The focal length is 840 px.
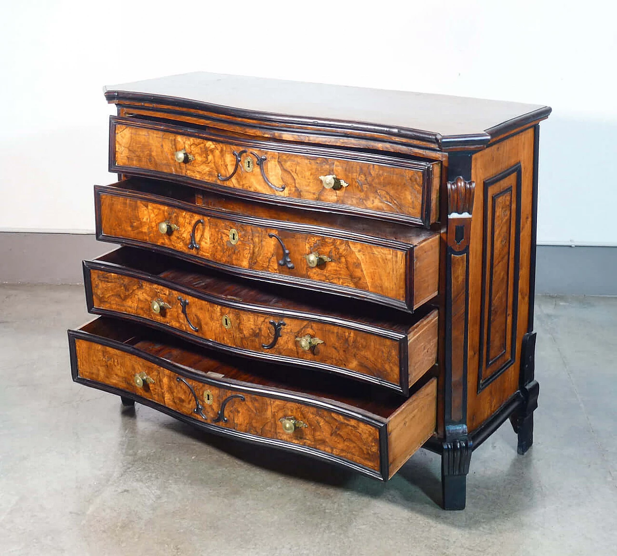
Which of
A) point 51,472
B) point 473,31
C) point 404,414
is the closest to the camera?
point 404,414

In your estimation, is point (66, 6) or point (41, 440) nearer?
point (41, 440)

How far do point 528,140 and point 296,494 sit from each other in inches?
42.6

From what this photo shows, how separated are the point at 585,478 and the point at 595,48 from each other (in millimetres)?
1704

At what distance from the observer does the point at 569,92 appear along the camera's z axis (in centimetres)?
321

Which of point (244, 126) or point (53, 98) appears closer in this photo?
point (244, 126)

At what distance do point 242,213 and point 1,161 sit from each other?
2015 mm

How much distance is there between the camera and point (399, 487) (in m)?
2.22

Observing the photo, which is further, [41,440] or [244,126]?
[41,440]

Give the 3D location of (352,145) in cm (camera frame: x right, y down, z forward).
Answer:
(10, -29, 186)

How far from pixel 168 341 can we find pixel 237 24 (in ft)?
5.05

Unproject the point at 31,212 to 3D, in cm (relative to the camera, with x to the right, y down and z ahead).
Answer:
(-122, -29, 368)

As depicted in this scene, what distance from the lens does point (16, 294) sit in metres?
3.60

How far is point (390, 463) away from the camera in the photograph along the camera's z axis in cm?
190

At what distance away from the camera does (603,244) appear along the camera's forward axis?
3.37 meters

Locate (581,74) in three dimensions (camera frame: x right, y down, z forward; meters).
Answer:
(1.04, -0.77, 3.19)

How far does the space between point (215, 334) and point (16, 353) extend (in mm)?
1243

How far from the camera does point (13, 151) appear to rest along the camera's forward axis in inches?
142

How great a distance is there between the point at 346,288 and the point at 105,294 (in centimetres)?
79

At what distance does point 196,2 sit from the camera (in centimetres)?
335

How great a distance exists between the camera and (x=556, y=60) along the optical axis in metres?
3.19

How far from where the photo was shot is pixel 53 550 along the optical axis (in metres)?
2.01

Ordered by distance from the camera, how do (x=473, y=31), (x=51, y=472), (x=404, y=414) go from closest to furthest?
1. (x=404, y=414)
2. (x=51, y=472)
3. (x=473, y=31)
